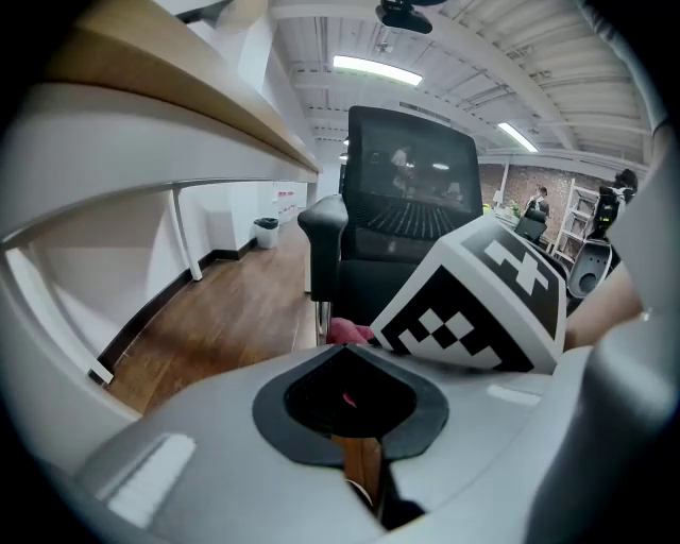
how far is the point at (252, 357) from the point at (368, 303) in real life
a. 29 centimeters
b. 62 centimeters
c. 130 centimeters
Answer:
b
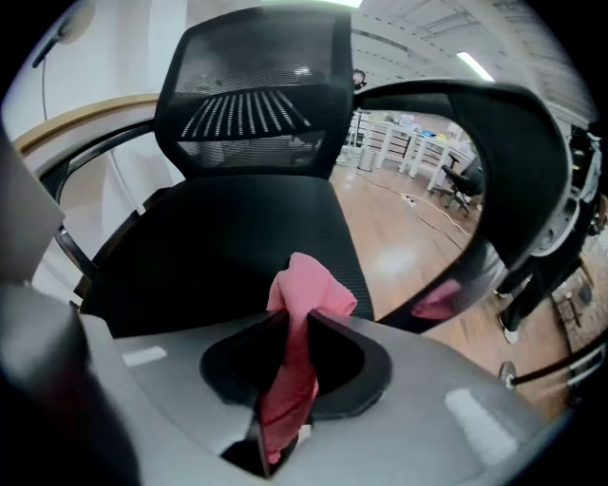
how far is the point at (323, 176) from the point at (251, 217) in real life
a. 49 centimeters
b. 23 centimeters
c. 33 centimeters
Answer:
b
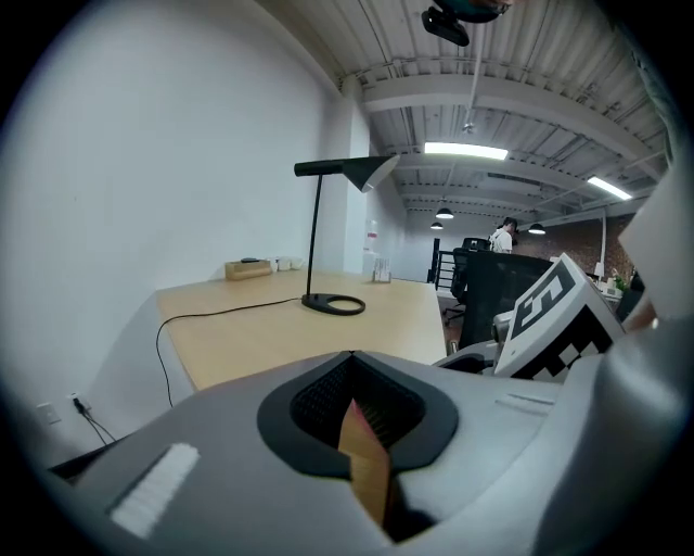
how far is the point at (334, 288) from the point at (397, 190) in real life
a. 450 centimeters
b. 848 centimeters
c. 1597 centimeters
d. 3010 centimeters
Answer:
a
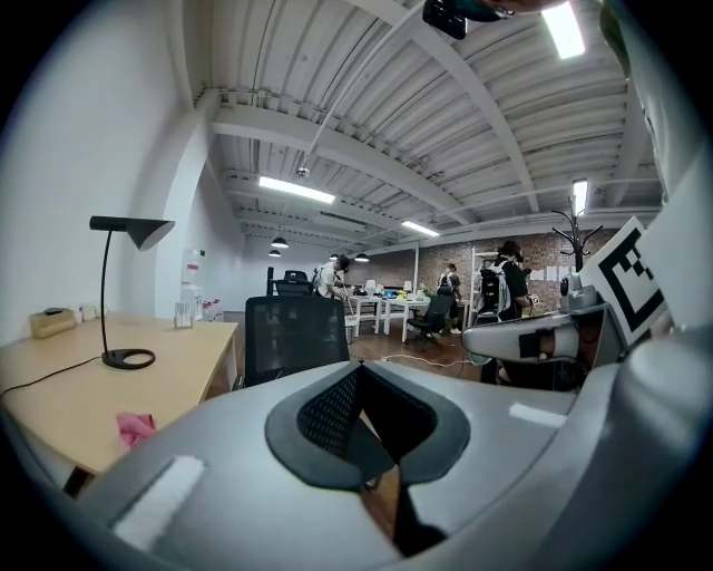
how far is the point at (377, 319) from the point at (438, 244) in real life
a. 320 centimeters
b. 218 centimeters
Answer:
a
